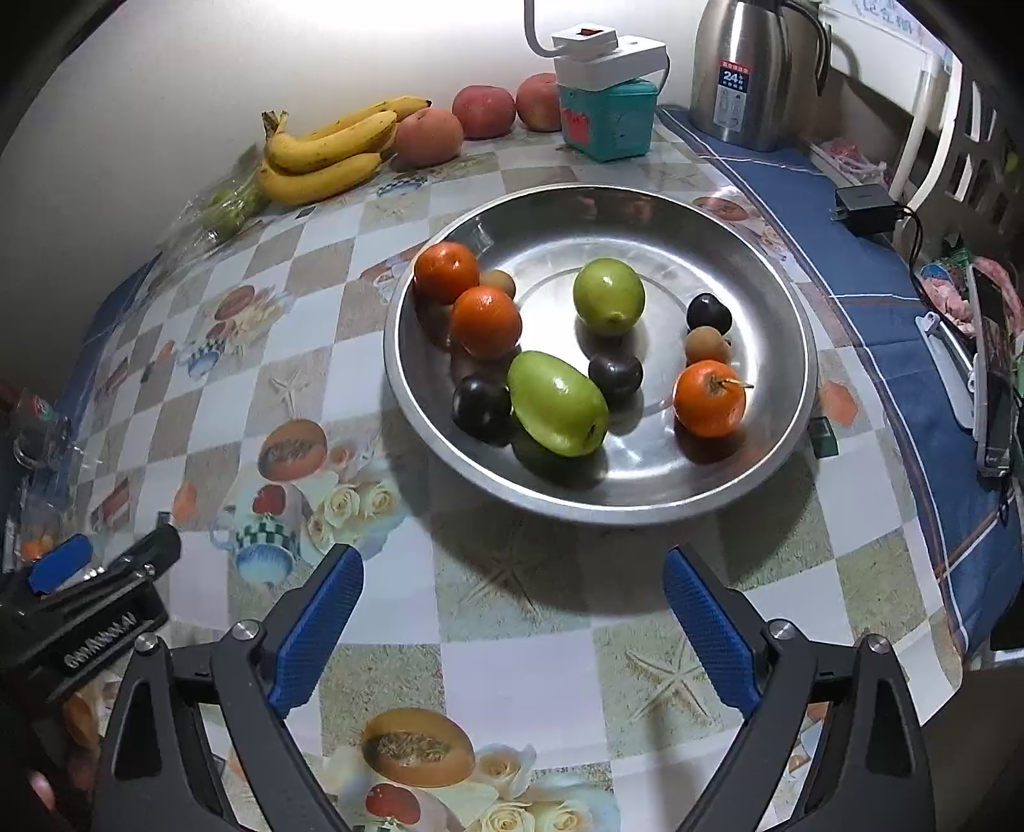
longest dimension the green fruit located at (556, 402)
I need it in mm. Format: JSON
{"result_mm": 53}
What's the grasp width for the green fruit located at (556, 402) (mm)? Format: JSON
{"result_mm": 35}
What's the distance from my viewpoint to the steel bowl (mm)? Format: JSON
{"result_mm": 177}
